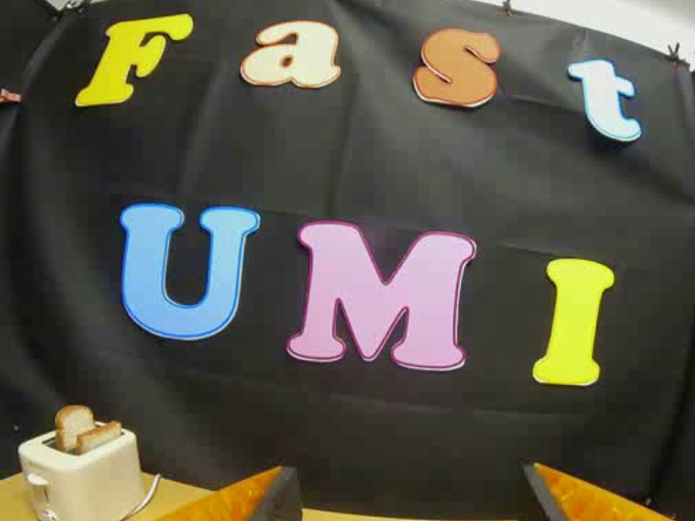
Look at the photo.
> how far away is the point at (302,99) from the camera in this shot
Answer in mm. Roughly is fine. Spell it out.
nine hundred fifty-six millimetres
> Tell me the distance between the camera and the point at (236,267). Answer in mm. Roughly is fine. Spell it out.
eight hundred eighty-nine millimetres
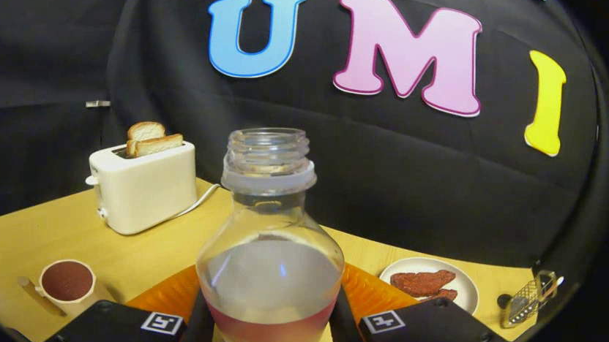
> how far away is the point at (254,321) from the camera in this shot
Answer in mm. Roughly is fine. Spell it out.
seventy-six millimetres
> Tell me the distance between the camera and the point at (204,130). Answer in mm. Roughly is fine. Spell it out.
six hundred sixty-five millimetres
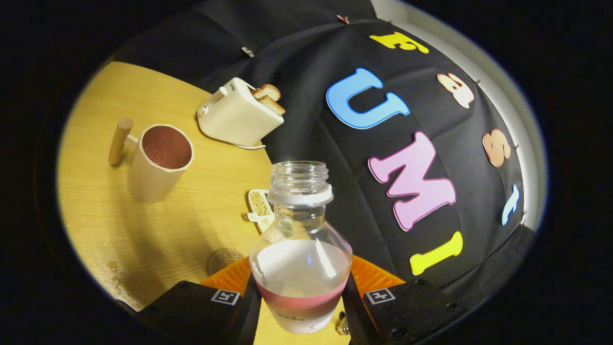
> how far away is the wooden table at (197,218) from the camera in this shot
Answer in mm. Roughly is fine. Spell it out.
two hundred thirty-five millimetres
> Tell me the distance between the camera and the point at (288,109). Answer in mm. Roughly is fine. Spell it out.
seven hundred millimetres
